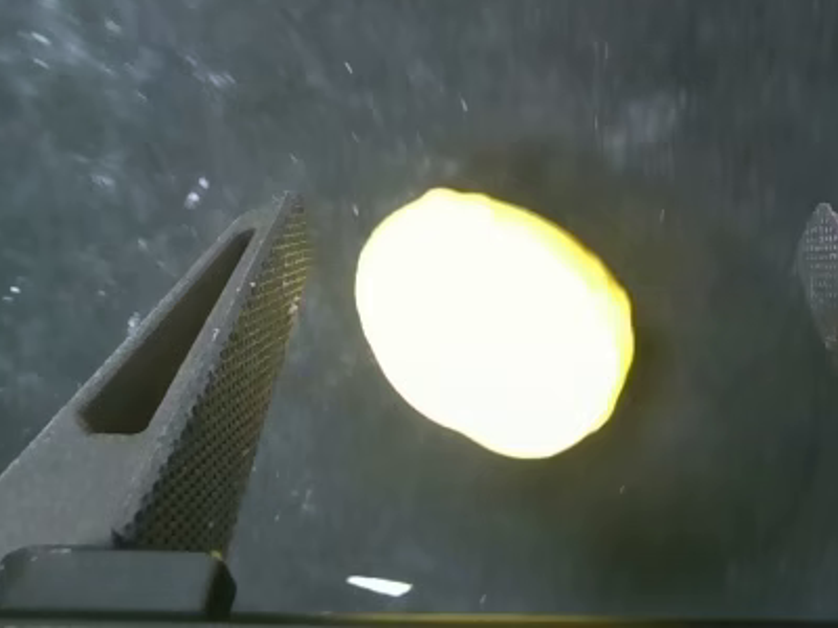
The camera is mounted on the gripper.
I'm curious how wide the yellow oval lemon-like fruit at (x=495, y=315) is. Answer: 7.6 cm.
